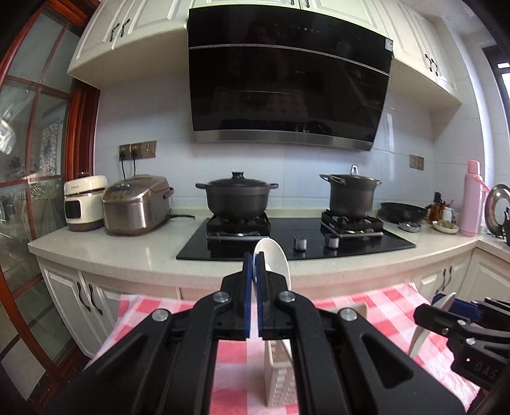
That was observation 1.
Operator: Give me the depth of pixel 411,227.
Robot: 683 millimetres or so.
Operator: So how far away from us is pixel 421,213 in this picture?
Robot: Close to 772 millimetres.
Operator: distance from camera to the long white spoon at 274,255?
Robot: That's 134 millimetres.
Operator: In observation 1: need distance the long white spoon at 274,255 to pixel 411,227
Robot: I'd say 898 millimetres.
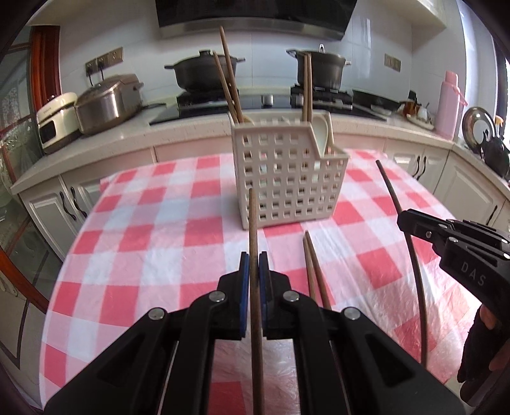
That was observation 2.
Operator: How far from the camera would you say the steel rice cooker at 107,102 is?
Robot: That's 477 millimetres.
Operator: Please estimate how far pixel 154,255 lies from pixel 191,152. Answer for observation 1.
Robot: They're about 608 millimetres apart.
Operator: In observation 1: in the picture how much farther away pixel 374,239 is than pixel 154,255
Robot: Approximately 120 millimetres.
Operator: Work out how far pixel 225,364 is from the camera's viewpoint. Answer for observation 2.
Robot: Somewhere near 138 millimetres.
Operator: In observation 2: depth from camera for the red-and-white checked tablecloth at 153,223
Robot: 289 millimetres.
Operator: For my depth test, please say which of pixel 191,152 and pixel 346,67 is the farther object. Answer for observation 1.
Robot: Pixel 191,152 is the more distant one.
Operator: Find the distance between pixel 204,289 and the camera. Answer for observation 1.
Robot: Maybe 440 millimetres.
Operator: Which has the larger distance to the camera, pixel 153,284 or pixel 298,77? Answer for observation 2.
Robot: I'd go with pixel 298,77.
